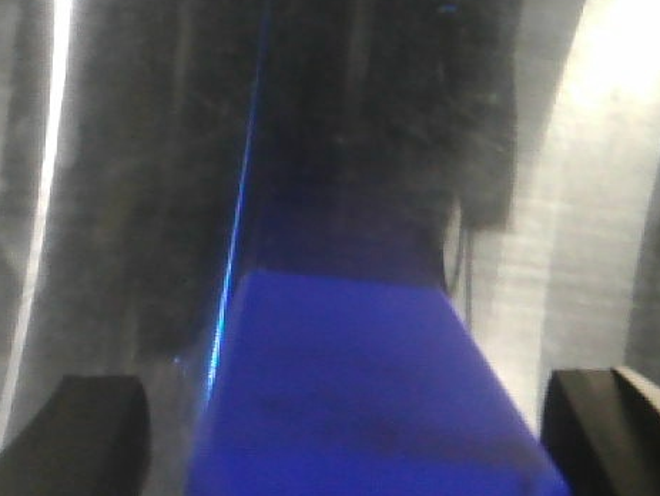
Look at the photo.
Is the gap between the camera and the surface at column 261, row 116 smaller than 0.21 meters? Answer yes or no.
yes

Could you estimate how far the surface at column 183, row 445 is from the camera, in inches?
I'd estimate 6.0 inches.

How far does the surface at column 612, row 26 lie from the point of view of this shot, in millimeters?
Close to 139 millimeters.

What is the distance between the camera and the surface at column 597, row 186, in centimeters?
It's roughly 14.5 centimeters from the lens.

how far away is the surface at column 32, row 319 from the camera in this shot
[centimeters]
Its depth is about 14.5 centimeters.

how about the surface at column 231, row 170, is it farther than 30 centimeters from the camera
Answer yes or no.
no

